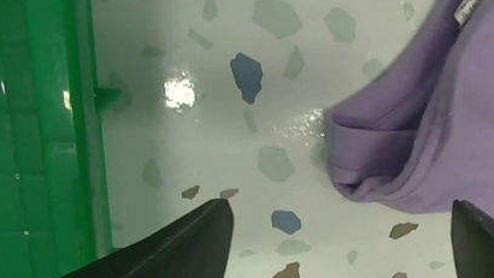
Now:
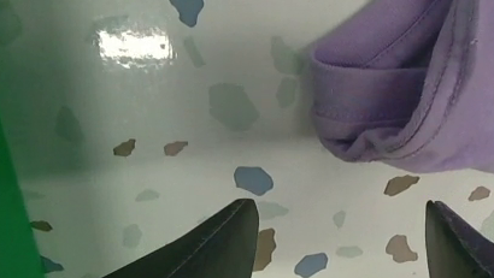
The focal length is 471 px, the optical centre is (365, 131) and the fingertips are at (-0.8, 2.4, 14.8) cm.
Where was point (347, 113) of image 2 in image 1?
[355, 164]
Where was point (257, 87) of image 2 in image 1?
[295, 149]
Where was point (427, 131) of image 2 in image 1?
[415, 180]
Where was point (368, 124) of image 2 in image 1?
[370, 173]
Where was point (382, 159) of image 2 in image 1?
[381, 200]
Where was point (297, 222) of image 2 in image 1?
[317, 257]
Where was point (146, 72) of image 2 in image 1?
[214, 136]
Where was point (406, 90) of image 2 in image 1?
[401, 148]
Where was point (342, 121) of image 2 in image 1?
[350, 169]
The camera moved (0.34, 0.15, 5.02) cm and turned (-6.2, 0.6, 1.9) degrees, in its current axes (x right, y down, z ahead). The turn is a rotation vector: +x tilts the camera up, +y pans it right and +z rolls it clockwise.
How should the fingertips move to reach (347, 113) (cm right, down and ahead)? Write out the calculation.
Same point in image 1: (355, 164)
Lens distortion: small
Without the rotation = (355, 164) rotated by (6.2, -0.6, -1.9) degrees = (350, 113)
Disparity in x = 350 - 347 = 3 px, too small to triangulate
Estimated depth ≈ 16.8 cm
Right of the camera = (x - centre x) × depth / focal length = (347 - 365) × 16.8 / 471 = -0.6 cm
Down from the camera = (y - centre y) × depth / focal length = (113 - 131) × 16.8 / 471 = -0.6 cm
Offset = (right, down, depth) - fingertips = (-0.6, -0.6, 16.8) - (-0.8, 2.4, 14.8) = (0.2, -3.0, 2.0) cm
Between the fingers? no
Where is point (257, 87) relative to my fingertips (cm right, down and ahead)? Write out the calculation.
Same point in image 1: (295, 149)
Lens distortion: small
Without the rotation = (295, 149) rotated by (6.2, -0.6, -1.9) degrees = (290, 100)
Disparity in x = 290 - 257 = 33 px
Pixels from centre = 290 - 365 = -75 px
Depth = (focal length × move right - pixels from centre × move ahead) / disparity = (471 × 0.34 - (-75) × 5.02) / 33 = (160.14 - (-376.5)) / 33 = 536.64 / 33 = 16.3 cm
Right of the camera = (x - centre x) × depth / focal length = (257 - 365) × 16.3 / 471 = -3.7 cm
Down from the camera = (y - centre y) × depth / focal length = (87 - 131) × 16.3 / 471 = -1.5 cm
Offset = (right, down, depth) - fingertips = (-3.7, -1.5, 16.3) - (-0.8, 2.4, 14.8) = (-2.9, -3.9, 1.5) cm
Between the fingers? no
